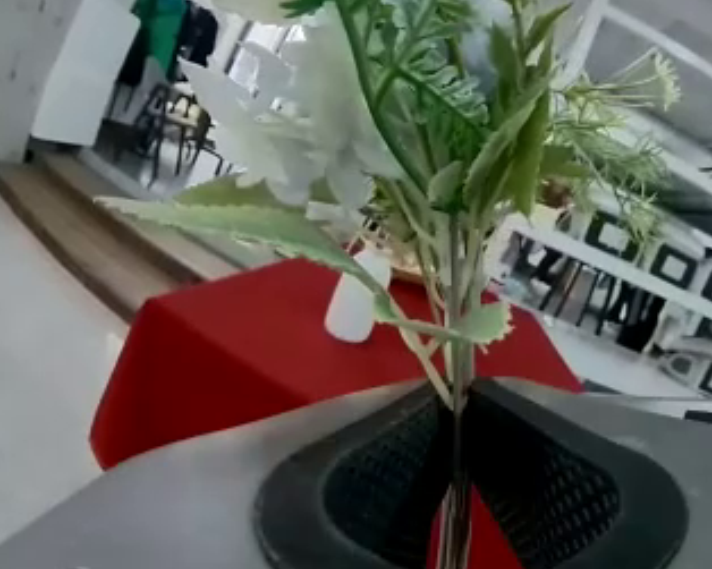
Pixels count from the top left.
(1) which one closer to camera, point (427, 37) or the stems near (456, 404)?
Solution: It looks like point (427, 37) is nearer.
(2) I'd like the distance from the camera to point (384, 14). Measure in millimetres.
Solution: Maybe 83 mm.
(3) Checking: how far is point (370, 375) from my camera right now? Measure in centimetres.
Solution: It's roughly 40.0 cm from the lens.
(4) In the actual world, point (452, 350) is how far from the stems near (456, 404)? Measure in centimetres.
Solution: Straight line: 1.7 cm.
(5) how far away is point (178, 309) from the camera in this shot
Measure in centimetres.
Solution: 37.3 cm or so.
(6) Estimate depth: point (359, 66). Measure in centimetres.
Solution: It's 9.0 cm away.
